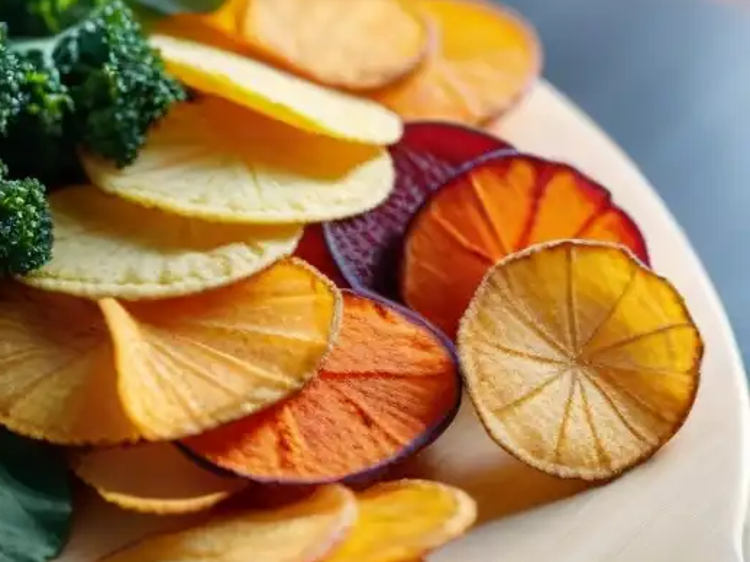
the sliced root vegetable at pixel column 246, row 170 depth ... 468 mm
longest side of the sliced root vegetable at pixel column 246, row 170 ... 54 mm
